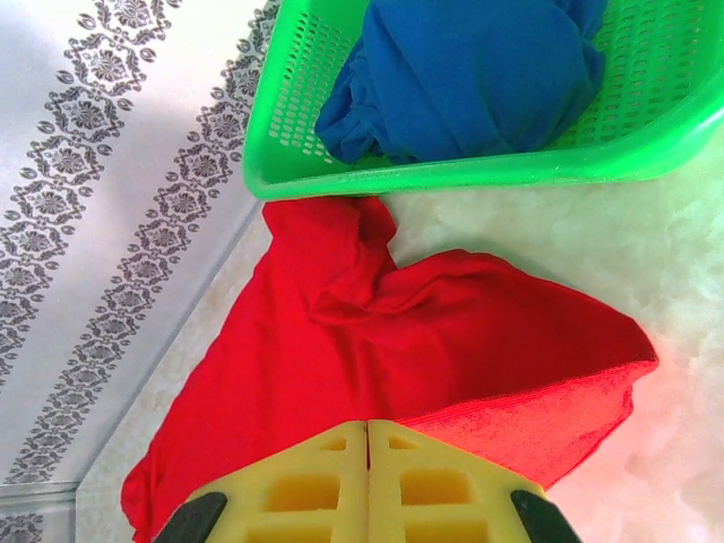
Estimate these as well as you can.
> For the dark blue garment at x=464, y=68 and the green basket at x=453, y=175, how much farther from the camera is the first, in metres? A rough figure will do.
0.05
> What's the range from the camera to the spot at pixel x=423, y=393, in metres? A rough figure will do.
0.32
> Please tell me the depth of the spot at pixel x=53, y=514 as seen from the camera. Answer in metres. A rough figure will do.
0.84
